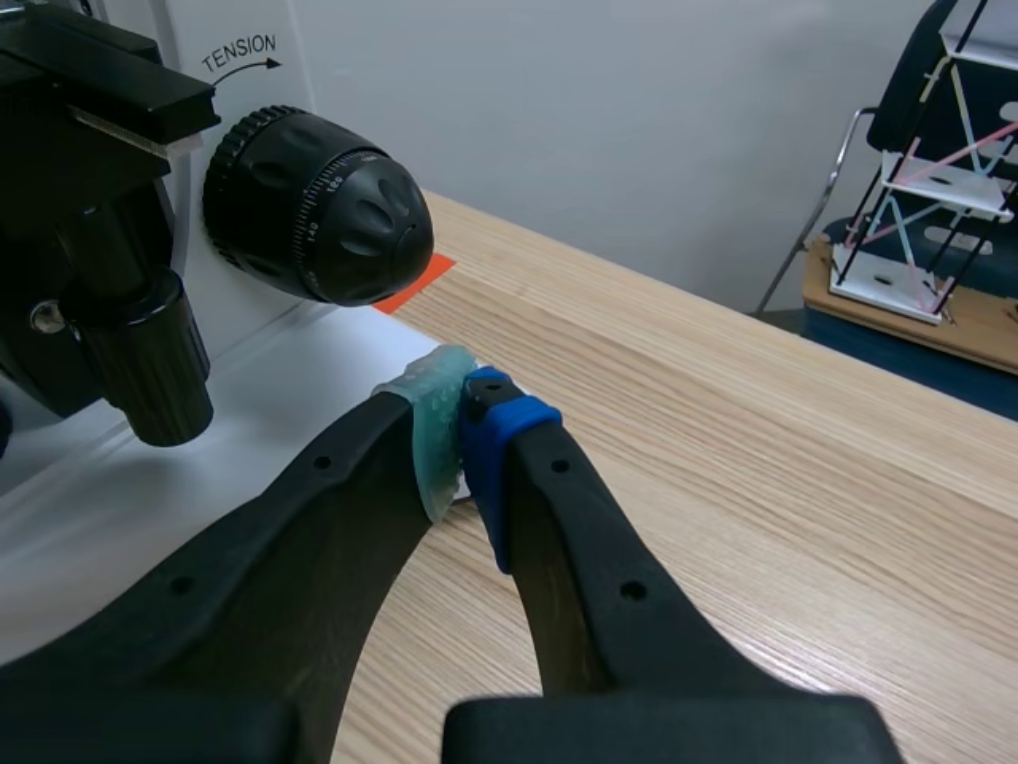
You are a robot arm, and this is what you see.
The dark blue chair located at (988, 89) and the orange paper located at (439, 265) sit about 79.1cm from each other.
